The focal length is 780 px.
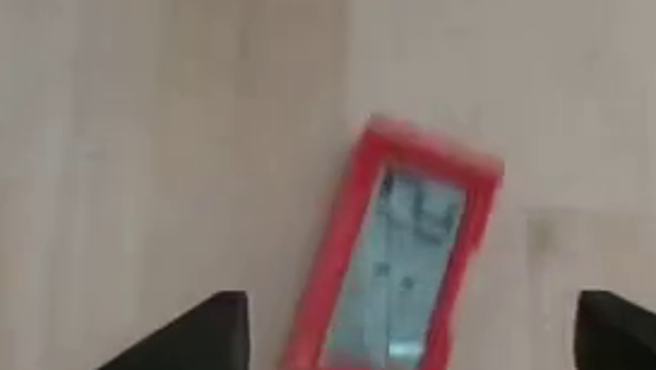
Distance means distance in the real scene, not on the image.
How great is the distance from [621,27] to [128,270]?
0.458 ft

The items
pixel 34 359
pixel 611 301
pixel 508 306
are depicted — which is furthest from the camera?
pixel 508 306

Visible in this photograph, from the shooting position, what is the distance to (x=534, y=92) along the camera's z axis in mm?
196

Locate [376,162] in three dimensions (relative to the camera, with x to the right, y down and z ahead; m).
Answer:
(0.011, -0.005, 0.183)

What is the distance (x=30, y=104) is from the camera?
173 millimetres

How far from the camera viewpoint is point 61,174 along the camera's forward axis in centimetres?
17.1

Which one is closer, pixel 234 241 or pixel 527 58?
pixel 234 241

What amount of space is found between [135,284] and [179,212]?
1.8 centimetres

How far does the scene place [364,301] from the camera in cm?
17.5

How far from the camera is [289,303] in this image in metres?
0.17

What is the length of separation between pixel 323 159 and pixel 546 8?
74mm

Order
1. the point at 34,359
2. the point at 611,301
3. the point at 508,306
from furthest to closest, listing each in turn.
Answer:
1. the point at 508,306
2. the point at 34,359
3. the point at 611,301

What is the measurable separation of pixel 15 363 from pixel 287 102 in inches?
3.21

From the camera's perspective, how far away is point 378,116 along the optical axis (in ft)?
0.61

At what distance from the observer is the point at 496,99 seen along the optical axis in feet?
0.64

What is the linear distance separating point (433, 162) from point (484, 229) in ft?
0.07

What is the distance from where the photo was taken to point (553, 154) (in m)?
0.19

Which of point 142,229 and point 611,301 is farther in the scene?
point 142,229

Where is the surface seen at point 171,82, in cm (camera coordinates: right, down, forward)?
(-3.6, -2.3, 18.0)

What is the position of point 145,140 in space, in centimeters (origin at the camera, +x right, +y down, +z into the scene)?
(-4.1, -1.0, 17.6)

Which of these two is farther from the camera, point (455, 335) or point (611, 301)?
point (455, 335)

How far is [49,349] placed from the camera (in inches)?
6.34

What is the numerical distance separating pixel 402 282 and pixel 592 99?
0.231ft
